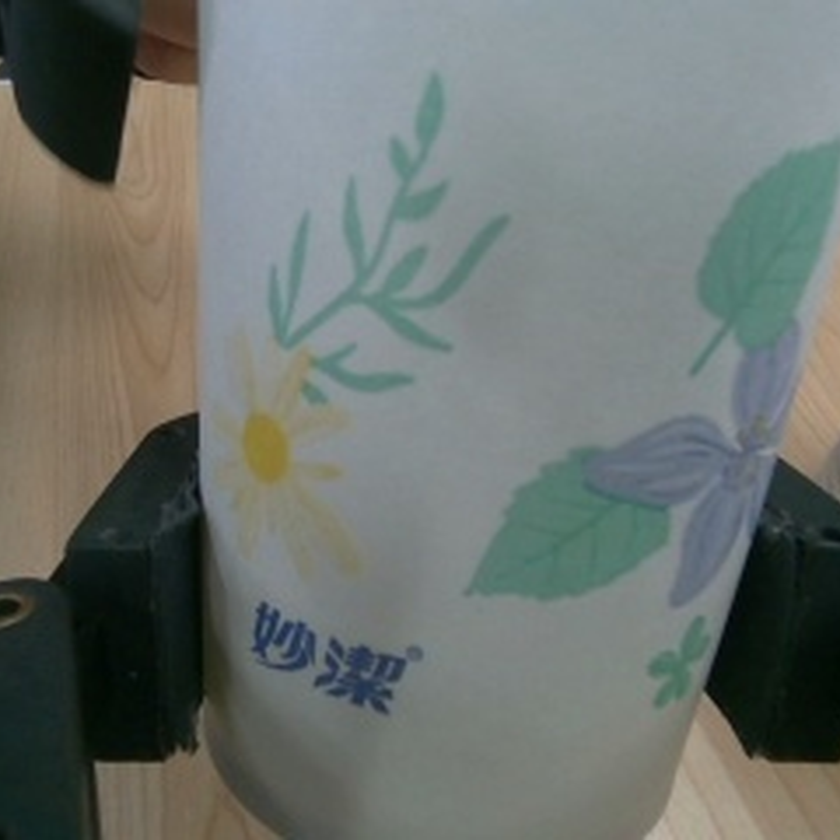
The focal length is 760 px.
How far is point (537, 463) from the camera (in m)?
0.059
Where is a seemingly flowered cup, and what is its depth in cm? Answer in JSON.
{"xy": [526, 183], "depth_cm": 5.1}
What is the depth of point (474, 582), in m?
0.063
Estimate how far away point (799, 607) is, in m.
0.072
